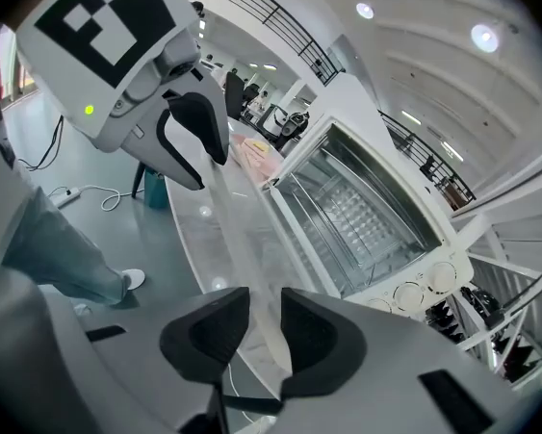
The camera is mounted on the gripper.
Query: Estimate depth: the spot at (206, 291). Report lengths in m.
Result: Along the camera's viewing axis, the spot at (206, 291) is 0.156 m out.
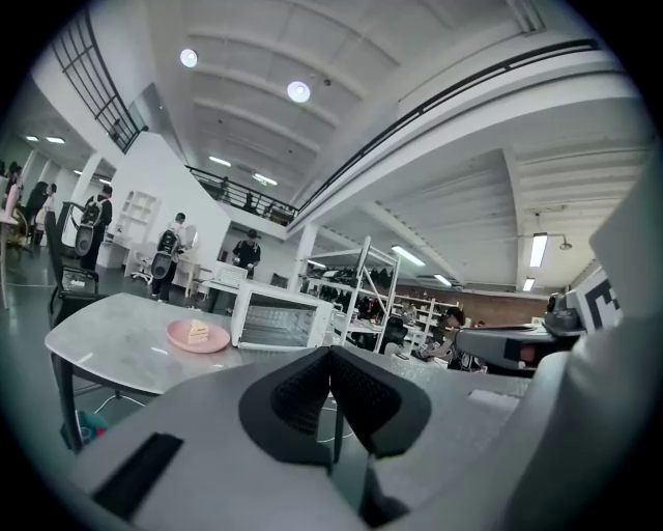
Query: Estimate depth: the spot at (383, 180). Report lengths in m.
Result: Along the camera's viewing axis, the spot at (383, 180) is 1.561 m out.
